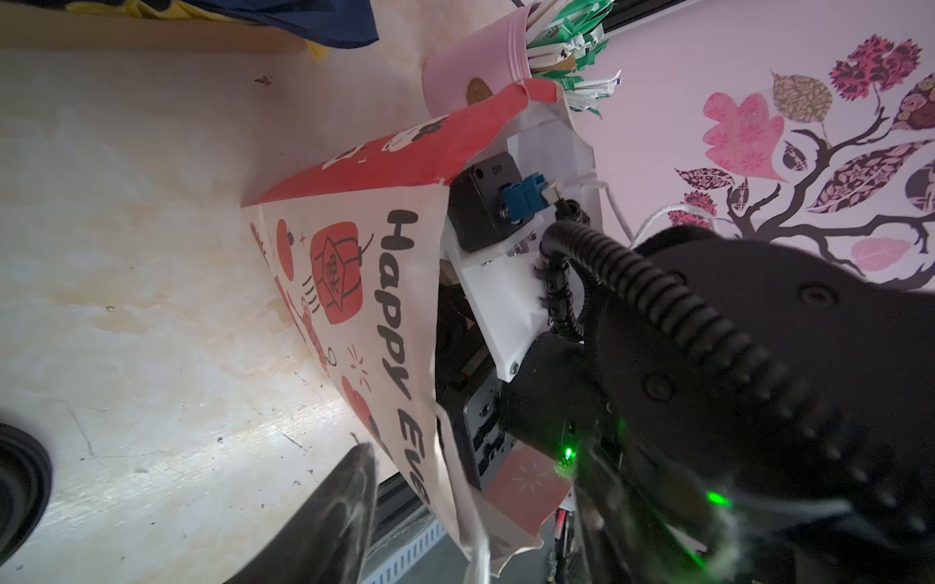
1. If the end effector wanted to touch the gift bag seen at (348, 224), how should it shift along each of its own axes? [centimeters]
5.3 cm to the left, 4.3 cm up, 7.8 cm forward
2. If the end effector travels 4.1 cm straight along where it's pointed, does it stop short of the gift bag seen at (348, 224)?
Yes
